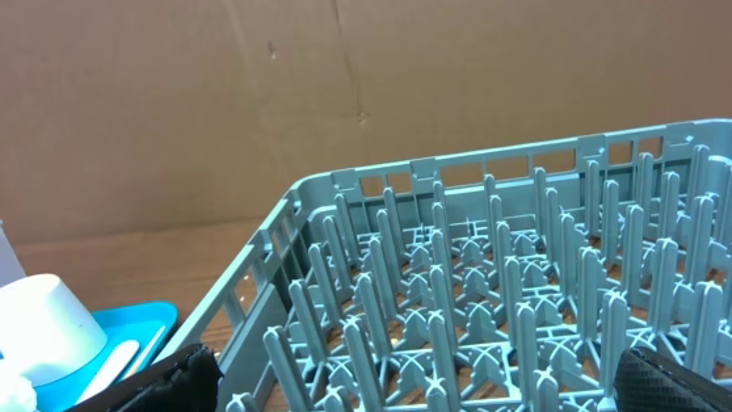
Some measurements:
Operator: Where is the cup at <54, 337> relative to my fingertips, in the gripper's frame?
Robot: 33.1cm left, then 19.2cm down, then 22.8cm forward
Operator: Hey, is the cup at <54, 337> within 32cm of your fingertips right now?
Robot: no
